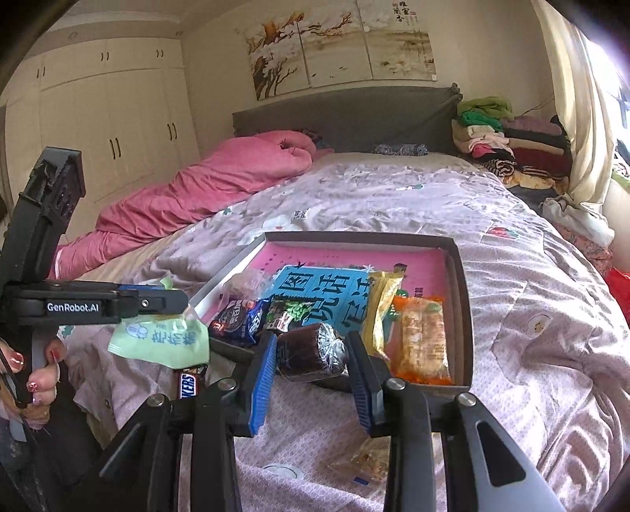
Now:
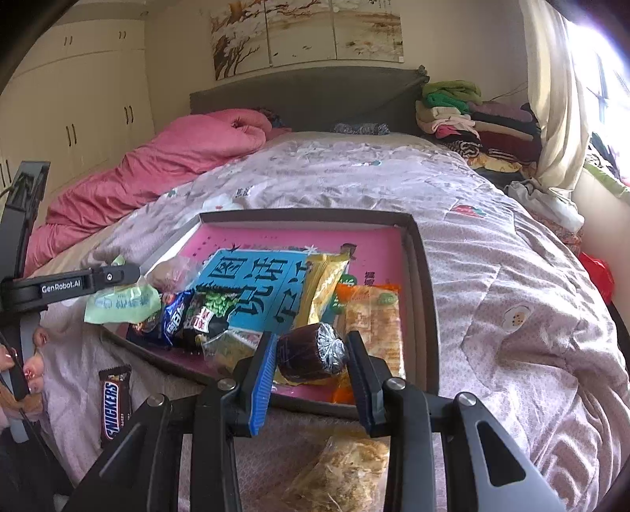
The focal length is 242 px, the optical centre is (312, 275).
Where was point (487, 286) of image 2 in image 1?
[514, 299]
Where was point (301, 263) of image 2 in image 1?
[361, 279]
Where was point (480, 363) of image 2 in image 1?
[507, 363]
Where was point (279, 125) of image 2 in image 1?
[322, 145]
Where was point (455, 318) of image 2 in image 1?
[487, 325]
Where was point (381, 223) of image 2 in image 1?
[427, 245]
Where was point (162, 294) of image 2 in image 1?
[241, 301]
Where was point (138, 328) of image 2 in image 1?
[220, 328]
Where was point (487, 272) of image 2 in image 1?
[515, 287]
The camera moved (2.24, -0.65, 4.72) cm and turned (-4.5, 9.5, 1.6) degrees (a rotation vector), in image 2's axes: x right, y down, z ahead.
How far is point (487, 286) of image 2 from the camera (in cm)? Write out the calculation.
Same point in image 1: (514, 299)
Lens distortion: too large to triangulate
Depth ≈ 18.5 cm
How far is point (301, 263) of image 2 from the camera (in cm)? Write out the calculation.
Same point in image 1: (361, 279)
Lens distortion: small
Without the rotation = (361, 279) rotated by (4.5, -9.5, -1.6) degrees = (320, 259)
Shift in x = 320 - 301 = 19 px
Pixels from centre = 320 - 312 = 8 px
Depth = (focal length * move right - pixels from centre * move ahead) / shift = (242 * 2.24 - 8 * 4.72) / 19 = (542.08 - 37.76) / 19 = 504.32 / 19 = 26.5 cm
